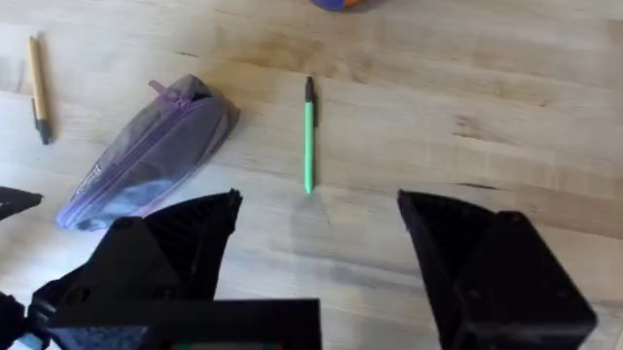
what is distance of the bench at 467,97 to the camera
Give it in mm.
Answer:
Measured from the camera, the bench at 467,97 is 448 millimeters away.
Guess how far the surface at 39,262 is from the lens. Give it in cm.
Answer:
From where the picture was taken, the surface at 39,262 is about 45.1 centimeters away.
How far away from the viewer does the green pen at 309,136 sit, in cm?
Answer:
The distance from the camera to the green pen at 309,136 is 44.4 centimeters.
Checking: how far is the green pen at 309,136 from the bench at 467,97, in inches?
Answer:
The direct distance between the green pen at 309,136 and the bench at 467,97 works out to 8.1 inches.
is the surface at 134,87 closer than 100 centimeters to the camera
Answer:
Yes.
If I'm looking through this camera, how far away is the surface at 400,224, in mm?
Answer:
Seen from the camera, the surface at 400,224 lies at a depth of 438 millimeters.
